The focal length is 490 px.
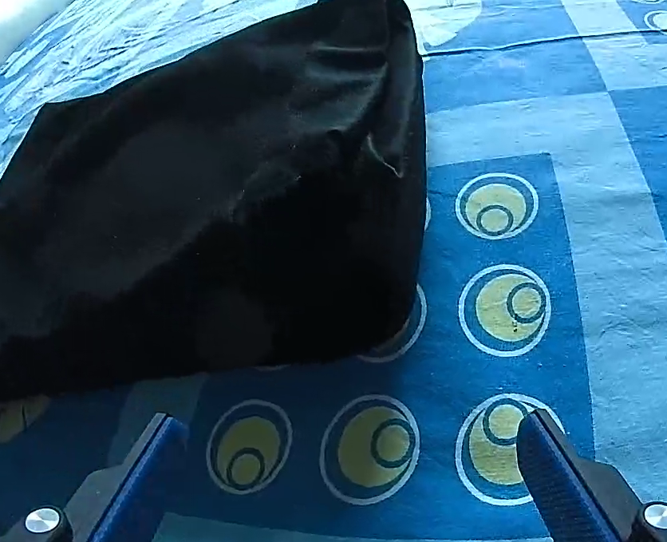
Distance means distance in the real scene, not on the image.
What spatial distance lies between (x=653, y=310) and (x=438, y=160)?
0.117 metres

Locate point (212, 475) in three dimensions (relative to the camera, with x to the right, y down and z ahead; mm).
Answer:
(-43, 72, 159)

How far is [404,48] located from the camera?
0.635 ft

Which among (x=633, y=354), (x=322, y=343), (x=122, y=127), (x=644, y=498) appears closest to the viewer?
(x=644, y=498)

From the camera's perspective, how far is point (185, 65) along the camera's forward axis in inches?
8.99

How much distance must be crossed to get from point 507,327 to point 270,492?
9.6cm

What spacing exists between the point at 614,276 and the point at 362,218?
0.092 metres

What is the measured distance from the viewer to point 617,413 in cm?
12.5

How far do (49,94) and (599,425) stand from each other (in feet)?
2.315

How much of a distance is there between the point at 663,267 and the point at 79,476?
243 millimetres

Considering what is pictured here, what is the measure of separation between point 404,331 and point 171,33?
49.0 cm

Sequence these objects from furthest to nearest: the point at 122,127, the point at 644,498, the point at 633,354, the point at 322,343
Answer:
the point at 122,127
the point at 322,343
the point at 633,354
the point at 644,498

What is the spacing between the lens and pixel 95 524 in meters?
0.073

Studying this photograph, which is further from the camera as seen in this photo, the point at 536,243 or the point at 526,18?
the point at 526,18

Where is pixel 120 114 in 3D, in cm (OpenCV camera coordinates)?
(-11.2, -8.3, 23.0)

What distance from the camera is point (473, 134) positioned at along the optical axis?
8.62 inches

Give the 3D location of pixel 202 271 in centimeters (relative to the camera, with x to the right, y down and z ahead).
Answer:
(-4.2, 0.0, 15.4)

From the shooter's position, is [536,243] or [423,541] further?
[536,243]

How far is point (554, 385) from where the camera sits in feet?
0.456

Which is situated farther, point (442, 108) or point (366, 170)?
point (442, 108)

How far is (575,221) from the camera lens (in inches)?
6.75

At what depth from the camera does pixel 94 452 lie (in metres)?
0.176

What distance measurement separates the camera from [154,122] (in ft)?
0.726
